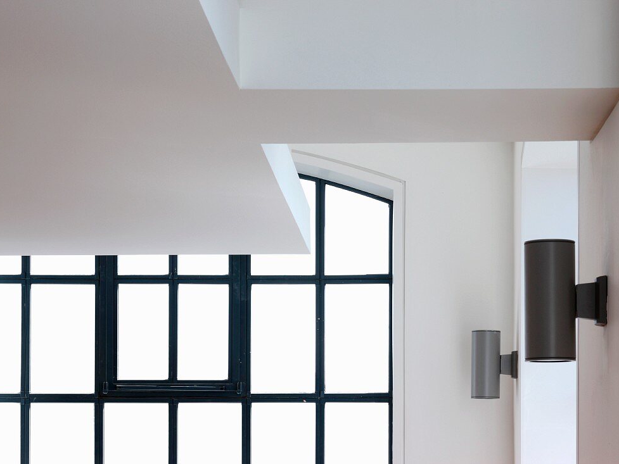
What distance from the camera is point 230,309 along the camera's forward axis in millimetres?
7561

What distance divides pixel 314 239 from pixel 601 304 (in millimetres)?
5052

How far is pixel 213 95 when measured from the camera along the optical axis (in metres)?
2.43

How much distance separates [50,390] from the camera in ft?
24.9

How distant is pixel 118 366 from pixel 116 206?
399cm

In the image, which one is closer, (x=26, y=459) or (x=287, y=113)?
(x=287, y=113)

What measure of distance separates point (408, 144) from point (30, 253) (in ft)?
11.0

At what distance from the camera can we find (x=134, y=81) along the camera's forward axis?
2.26 m

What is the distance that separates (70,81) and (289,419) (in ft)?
18.7

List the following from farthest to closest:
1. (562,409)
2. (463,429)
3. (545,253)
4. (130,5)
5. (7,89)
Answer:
(463,429) > (562,409) > (545,253) > (7,89) > (130,5)

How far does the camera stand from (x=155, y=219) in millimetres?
4390

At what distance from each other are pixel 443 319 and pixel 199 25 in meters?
5.18

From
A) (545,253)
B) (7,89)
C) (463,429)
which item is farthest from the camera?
(463,429)

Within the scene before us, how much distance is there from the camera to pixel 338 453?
7340 mm

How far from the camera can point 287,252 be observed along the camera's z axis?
555 centimetres

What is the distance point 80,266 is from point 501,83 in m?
6.15

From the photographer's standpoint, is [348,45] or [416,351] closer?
[348,45]

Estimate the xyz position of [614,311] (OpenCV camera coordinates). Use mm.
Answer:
(972, 254, 2416)

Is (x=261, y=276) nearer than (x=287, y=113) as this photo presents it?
No

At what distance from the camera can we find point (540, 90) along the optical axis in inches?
94.7

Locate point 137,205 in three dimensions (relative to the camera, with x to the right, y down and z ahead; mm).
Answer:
(-896, -139, 4001)

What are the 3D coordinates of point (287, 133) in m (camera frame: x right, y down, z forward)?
(-0.08, -0.37, 2.89)

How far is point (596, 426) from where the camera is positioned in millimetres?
2753
